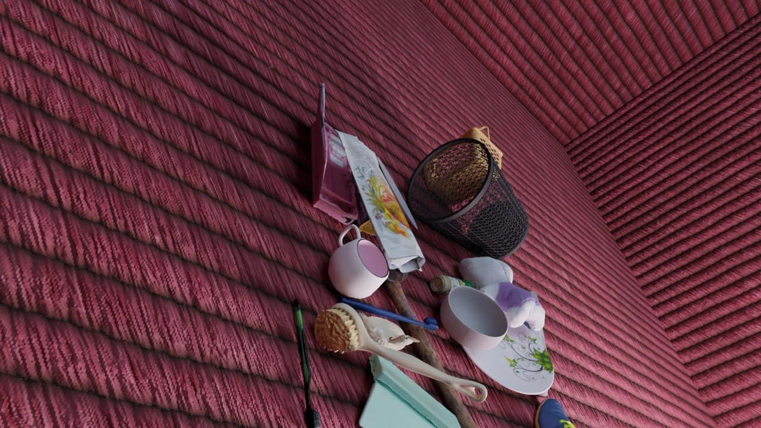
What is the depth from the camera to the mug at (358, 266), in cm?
87.1
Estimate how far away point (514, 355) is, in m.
1.09
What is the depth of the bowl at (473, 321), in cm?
105.1
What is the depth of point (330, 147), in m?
0.97
